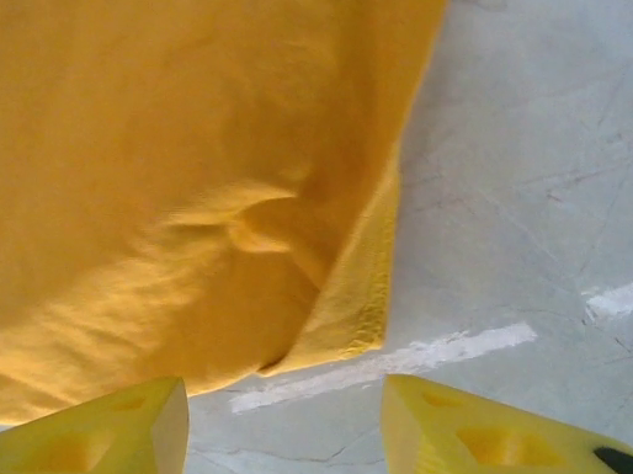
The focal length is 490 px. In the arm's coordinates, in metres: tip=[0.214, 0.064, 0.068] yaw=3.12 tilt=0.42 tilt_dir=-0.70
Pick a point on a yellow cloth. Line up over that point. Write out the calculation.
Yellow cloth: at (145, 115)
Where the gripper would land: (324, 330)
Gap right in the image ≈ -0.059 m
Gap up in the image ≈ 0.055 m
Image right, in the arm's axes = (cos(yaw), sin(yaw)) = (cos(3.12), sin(3.12)) = (-1.000, 0.022)
Image up, in the arm's axes = (-sin(yaw), cos(yaw)) = (-0.022, -1.000)
Move = gap right × image right + gap up × image up = -0.059 × (-1.000, 0.022) + 0.055 × (-0.022, -1.000) = (0.058, -0.056) m
Target = tip + move = (0.214, 0.064) + (0.058, -0.056) = (0.272, 0.008) m
Length of the move = √(0.058² + (-0.056)²) = 0.081 m
Already lined up (within 0.02 m)? 0.081 ≥ 0.02, so no
